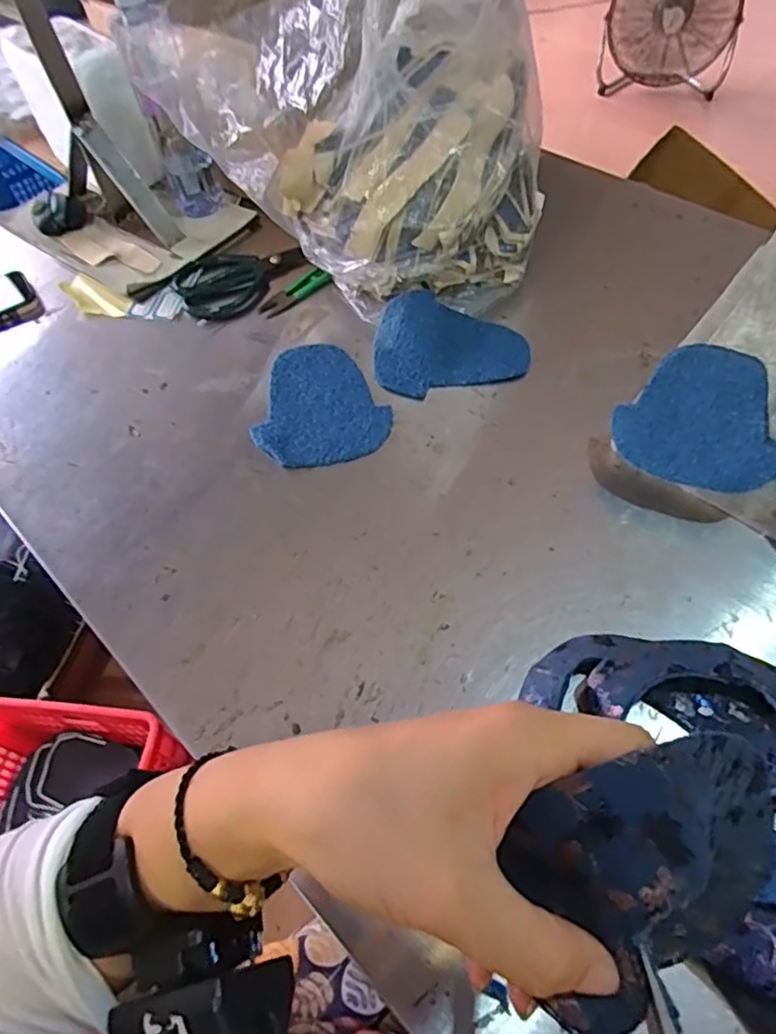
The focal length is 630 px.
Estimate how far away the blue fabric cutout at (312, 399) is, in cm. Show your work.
Edges: (251, 429), (391, 429)
Real size ~ 13.6 cm
Size in the image = 391 - 251 = 140 px
Distance = focal length * real size / size in the image = 630 * 13.6 / 140 = 61.2 cm
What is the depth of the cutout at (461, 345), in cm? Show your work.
Edges: (372, 347), (530, 348)
Real size ~ 15.7 cm
Size in the image = sqrt((530 - 372)**2 + (348 - 347)**2) = 158 px
Distance = focal length * real size / size in the image = 630 * 15.7 / 158 = 62.6 cm
